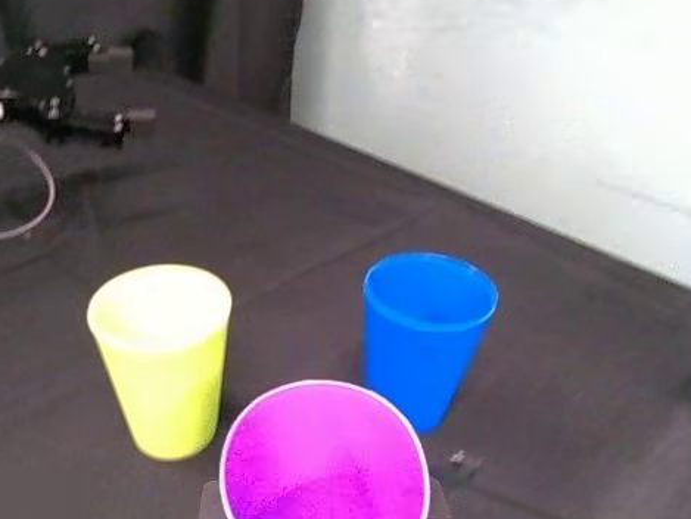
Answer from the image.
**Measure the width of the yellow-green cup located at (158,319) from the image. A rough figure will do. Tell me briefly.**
Something like 2 in.

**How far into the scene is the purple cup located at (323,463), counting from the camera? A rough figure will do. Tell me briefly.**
The purple cup located at (323,463) sits about 7 in away.

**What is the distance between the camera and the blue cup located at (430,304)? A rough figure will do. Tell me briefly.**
Somewhere near 13 in.

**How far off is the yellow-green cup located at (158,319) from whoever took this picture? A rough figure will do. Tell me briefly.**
12 in or so.

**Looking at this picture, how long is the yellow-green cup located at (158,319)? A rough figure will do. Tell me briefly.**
It comes to about 4 in.

